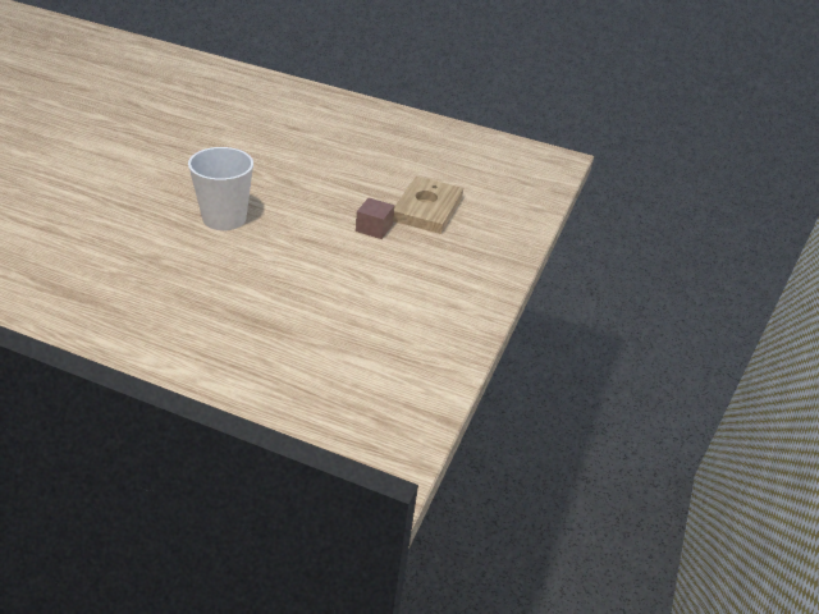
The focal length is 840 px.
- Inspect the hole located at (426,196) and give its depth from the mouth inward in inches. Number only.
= 0.6
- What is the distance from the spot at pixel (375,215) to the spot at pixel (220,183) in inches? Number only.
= 7.6
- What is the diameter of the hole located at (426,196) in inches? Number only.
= 1.2
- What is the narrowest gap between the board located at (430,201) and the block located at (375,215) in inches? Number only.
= 0.3
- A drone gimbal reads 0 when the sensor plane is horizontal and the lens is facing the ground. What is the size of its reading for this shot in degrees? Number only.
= 51
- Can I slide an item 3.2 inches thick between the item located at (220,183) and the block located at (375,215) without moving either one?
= yes
